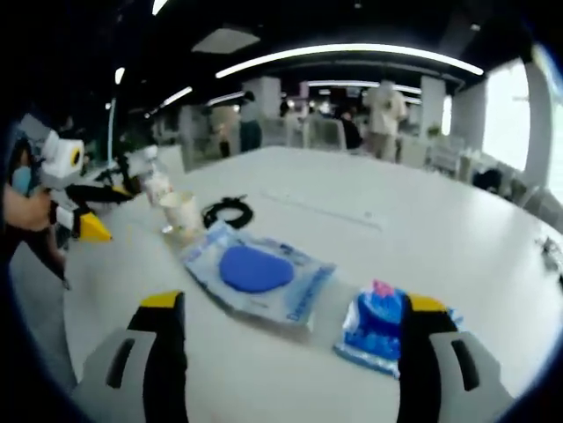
Question: Which is farther away in this picture, point (162,116) or point (348,336)?
Answer: point (162,116)

Question: Work out how far point (399,181) is from the camera's viewpoint. (Unit: metres)
Answer: 0.56 m

Question: How far is point (391,193) from me, looking through this camera? (Unit: metres)
Answer: 0.47 m

Question: Please report the distance between the lens and point (161,133). (Unit: metres)
Answer: 3.76 m

Question: How long would a straight line from point (348,336) to point (405,199) be? (Unit: metres)
Answer: 0.41 m

Question: is point (376,196) further away than 0.3 m from cam
Answer: yes

Question: distance from point (162,116) to point (161,133)? (Unit: metres)
Answer: 0.48 m

